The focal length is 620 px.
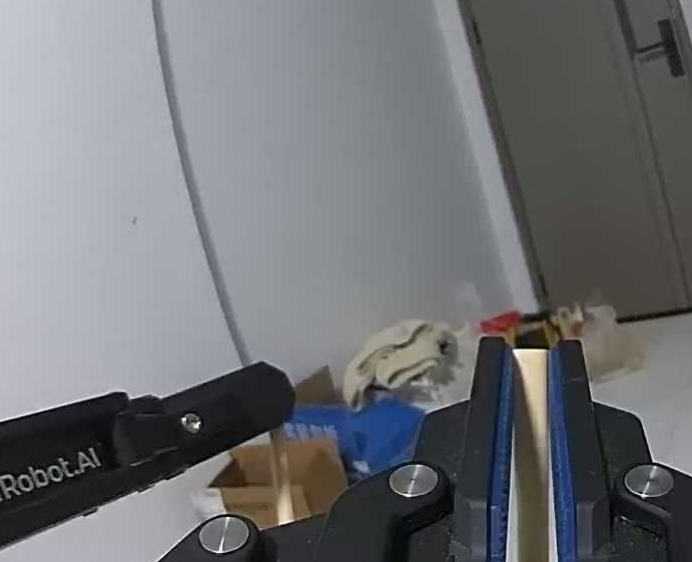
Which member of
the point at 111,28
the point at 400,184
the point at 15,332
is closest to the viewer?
the point at 15,332

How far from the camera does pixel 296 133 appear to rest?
159.8 cm

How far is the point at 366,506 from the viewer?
7.6cm

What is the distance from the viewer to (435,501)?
7.6 centimetres

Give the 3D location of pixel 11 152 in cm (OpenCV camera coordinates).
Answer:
(-62.3, -19.6, 98.5)

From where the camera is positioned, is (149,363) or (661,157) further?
(661,157)

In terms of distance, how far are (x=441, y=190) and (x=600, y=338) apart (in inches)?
29.78

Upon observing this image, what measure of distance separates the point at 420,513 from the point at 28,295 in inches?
42.72

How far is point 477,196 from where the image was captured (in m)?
2.336

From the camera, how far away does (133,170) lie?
1195mm

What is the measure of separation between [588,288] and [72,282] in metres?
1.919

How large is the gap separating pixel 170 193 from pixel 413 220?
3.026 feet

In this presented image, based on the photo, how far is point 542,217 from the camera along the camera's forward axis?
2.338 meters

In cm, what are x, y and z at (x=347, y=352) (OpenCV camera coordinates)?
(-0.1, 18.6, 163.1)

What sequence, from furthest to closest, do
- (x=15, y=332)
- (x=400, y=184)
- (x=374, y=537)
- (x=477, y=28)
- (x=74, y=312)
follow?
1. (x=477, y=28)
2. (x=400, y=184)
3. (x=74, y=312)
4. (x=15, y=332)
5. (x=374, y=537)

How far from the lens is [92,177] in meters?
1.118

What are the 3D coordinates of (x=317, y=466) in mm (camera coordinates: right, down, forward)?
(-65, 334, 1095)

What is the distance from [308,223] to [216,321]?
404 millimetres

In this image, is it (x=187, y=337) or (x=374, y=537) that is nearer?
(x=374, y=537)

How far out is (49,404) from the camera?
3.254ft

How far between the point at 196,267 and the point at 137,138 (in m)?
0.292

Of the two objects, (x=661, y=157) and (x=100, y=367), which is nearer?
(x=100, y=367)

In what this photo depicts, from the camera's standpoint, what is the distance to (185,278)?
1268mm
